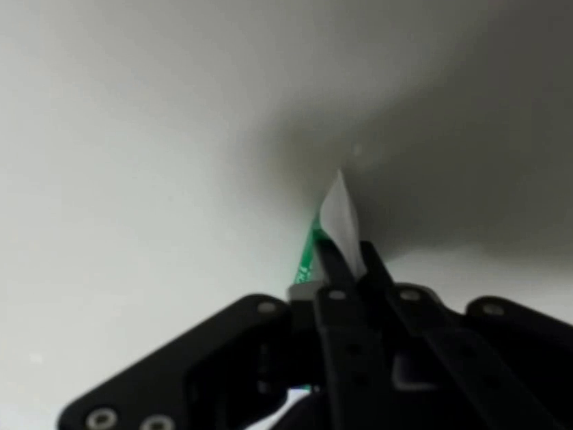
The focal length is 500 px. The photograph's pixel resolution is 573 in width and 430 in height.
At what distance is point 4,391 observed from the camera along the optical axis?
265 millimetres

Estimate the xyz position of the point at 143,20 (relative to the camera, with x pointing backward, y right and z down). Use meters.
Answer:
(-0.166, -0.048, -0.065)

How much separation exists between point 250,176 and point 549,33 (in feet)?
0.335

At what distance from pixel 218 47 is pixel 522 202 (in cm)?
10.9

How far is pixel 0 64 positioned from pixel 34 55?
1.5 cm

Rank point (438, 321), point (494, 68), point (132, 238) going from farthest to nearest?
point (132, 238) → point (494, 68) → point (438, 321)

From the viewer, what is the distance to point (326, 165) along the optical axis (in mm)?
175

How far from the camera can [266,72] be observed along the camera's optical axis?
166 mm

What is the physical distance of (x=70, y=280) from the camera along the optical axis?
9.00 inches

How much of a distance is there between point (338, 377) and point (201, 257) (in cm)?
13.0

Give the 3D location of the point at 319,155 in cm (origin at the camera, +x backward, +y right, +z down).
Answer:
(-17.4, 1.1, -2.1)

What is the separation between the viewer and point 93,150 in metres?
0.192

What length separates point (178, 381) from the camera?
3.67 inches

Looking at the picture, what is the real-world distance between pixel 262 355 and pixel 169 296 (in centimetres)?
11.9

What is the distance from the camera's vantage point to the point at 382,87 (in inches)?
6.20

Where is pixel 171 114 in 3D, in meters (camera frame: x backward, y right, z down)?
(-0.181, -0.042, -0.037)

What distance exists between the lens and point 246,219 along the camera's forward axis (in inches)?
7.70

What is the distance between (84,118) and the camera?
186 mm

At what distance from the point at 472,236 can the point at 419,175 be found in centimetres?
2.7

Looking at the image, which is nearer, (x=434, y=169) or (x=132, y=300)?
(x=434, y=169)

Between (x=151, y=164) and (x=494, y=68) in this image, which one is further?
(x=151, y=164)

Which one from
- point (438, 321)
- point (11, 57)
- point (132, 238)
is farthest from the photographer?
point (132, 238)

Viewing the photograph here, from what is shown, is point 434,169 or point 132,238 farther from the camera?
point 132,238
